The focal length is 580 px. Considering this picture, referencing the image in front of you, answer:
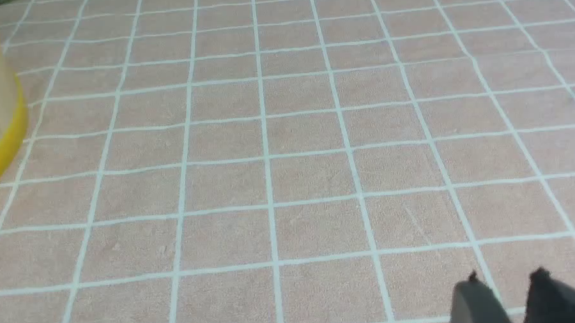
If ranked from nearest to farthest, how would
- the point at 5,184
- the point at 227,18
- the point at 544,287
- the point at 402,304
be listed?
the point at 544,287 → the point at 402,304 → the point at 5,184 → the point at 227,18

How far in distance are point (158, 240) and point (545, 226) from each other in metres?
0.190

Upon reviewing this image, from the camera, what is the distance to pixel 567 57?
0.388m

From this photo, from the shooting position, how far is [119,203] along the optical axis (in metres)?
0.314

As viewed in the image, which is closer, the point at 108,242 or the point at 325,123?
the point at 108,242

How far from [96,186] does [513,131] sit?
23.9 cm

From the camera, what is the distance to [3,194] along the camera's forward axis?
1.072ft

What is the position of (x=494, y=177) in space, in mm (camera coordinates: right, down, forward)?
(109, 9, 308)

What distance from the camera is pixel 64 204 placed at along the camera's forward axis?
1.036 feet

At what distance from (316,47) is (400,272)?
0.207m

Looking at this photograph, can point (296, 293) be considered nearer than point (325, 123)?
Yes

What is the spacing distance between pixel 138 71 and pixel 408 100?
0.624 feet

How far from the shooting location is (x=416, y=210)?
0.294 m

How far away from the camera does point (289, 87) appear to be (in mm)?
386

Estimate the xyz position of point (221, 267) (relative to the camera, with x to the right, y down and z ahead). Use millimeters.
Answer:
(-32, 51, 276)

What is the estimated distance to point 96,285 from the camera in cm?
27.4

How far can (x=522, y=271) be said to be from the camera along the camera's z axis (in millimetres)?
262

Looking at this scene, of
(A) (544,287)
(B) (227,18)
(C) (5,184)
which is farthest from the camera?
(B) (227,18)

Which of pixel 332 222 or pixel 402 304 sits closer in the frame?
pixel 402 304

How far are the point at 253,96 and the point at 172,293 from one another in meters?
0.159

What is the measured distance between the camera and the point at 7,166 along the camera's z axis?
1.131ft

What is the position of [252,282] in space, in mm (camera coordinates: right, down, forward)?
(-17, 57, 268)

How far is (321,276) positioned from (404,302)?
0.039 metres
